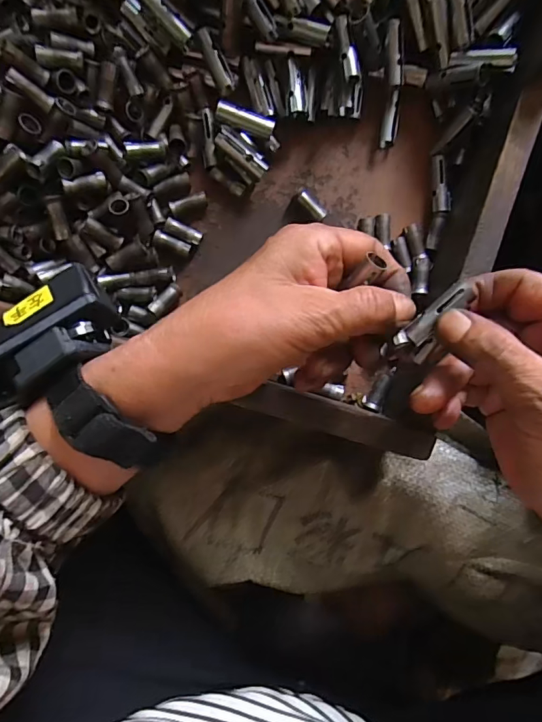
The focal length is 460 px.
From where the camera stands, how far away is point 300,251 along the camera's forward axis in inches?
8.28

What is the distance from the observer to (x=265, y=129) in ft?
0.951

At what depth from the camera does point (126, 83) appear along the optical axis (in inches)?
10.98

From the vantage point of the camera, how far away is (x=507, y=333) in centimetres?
19.9

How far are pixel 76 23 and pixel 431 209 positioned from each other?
0.244m

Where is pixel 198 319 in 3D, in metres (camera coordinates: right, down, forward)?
(-0.031, -0.018, 0.198)

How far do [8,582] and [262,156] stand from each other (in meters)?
0.269

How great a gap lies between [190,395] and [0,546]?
3.99 inches

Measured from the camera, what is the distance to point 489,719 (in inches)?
15.90

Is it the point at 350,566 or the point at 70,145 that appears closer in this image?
the point at 70,145

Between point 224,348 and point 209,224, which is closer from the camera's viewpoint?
point 224,348

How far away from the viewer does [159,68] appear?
0.285m

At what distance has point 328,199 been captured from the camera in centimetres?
31.4

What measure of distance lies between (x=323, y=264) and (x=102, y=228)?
15.2 centimetres

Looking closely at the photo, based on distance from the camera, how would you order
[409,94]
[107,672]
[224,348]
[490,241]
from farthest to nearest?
1. [107,672]
2. [409,94]
3. [490,241]
4. [224,348]

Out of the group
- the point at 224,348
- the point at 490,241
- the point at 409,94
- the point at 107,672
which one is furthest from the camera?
the point at 107,672

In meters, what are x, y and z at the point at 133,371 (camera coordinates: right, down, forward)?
(-0.059, 0.005, 0.199)

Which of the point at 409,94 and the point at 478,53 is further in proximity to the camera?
the point at 409,94

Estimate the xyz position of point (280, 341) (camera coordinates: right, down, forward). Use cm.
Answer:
(0.4, -0.8, 19.7)

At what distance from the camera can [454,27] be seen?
27.7cm

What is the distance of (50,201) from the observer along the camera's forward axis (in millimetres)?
268

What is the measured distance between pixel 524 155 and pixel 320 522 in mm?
262
